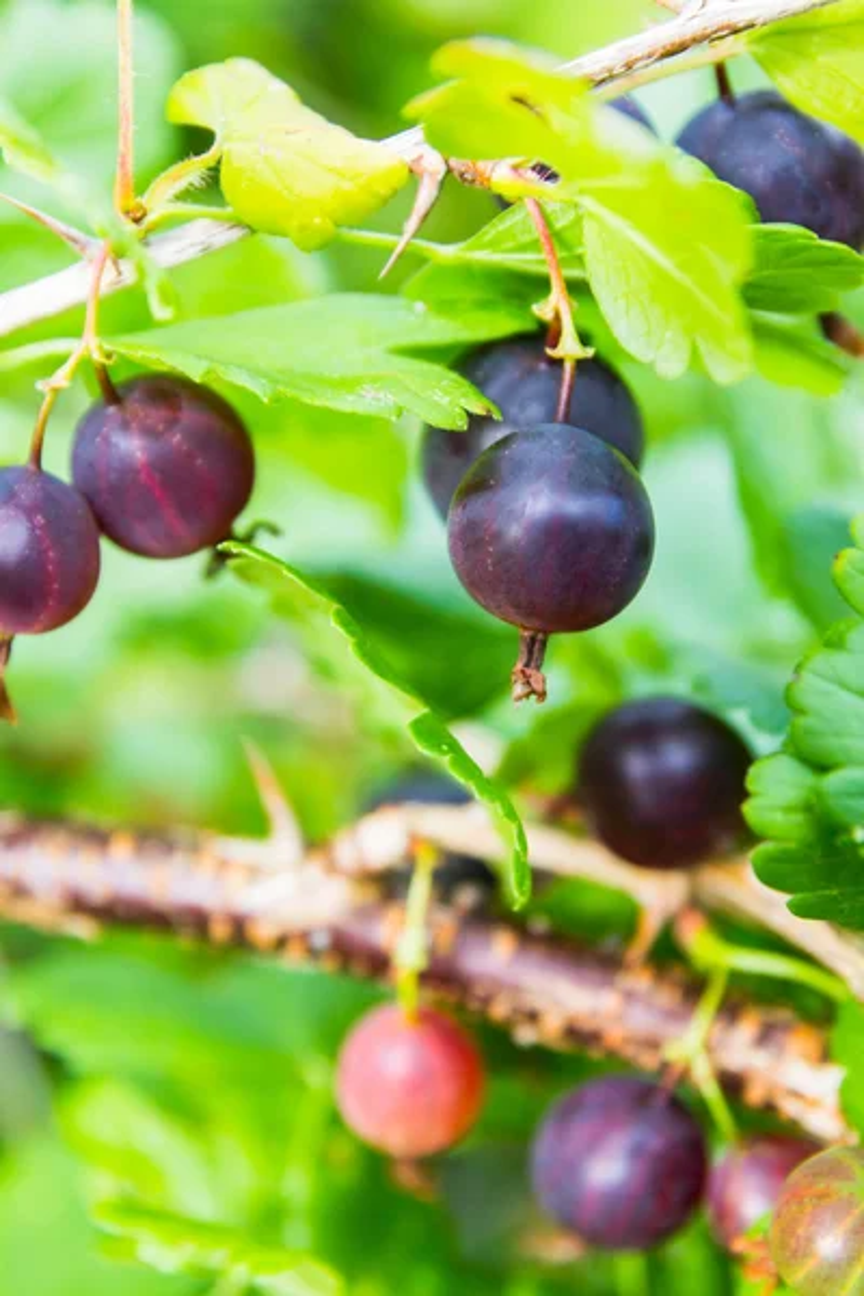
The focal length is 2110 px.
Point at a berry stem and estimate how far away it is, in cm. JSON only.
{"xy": [74, 359], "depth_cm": 14.9}
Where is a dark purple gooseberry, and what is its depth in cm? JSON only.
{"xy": [551, 536], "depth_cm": 14.3}
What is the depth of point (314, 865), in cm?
21.1
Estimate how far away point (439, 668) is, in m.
0.22
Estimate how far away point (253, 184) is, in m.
0.15
